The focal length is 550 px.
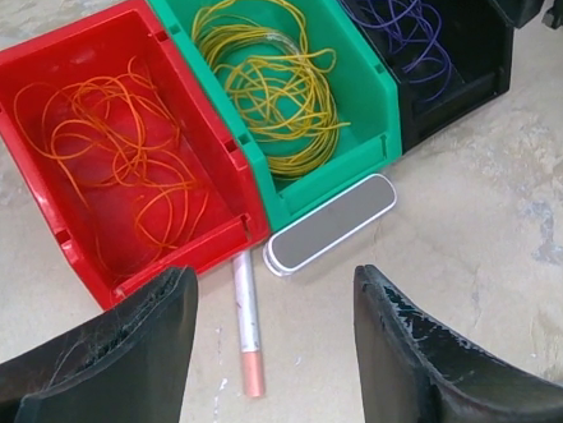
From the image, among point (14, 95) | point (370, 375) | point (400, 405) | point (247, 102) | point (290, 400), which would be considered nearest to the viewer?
point (400, 405)

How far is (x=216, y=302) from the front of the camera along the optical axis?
403 mm

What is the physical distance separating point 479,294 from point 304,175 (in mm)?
177

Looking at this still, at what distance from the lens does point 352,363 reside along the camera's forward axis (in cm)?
40.9

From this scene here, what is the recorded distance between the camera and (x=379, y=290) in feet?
0.387

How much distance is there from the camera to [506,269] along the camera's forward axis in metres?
0.448

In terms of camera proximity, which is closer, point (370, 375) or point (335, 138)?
point (370, 375)

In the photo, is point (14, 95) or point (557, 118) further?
point (557, 118)

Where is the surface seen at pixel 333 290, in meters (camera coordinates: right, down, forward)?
(0.040, 0.060, 0.420)

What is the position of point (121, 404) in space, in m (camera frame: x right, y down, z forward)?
(-0.025, 0.030, 0.087)

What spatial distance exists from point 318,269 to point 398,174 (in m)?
0.106

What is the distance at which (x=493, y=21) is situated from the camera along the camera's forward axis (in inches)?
16.51

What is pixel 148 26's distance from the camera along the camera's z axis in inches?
14.16

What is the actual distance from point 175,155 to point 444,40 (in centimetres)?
25.5

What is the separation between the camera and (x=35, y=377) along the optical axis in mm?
76

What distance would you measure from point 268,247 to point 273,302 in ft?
0.164

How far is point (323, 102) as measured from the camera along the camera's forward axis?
1.445 feet

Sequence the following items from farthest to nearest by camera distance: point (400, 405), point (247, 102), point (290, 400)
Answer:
point (247, 102)
point (290, 400)
point (400, 405)

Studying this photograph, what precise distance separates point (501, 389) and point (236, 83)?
1.286 ft

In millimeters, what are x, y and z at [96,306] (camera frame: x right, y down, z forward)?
(-128, 65, 388)

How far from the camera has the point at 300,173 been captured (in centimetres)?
42.3

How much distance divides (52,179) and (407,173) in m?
0.271

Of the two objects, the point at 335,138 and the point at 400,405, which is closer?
the point at 400,405
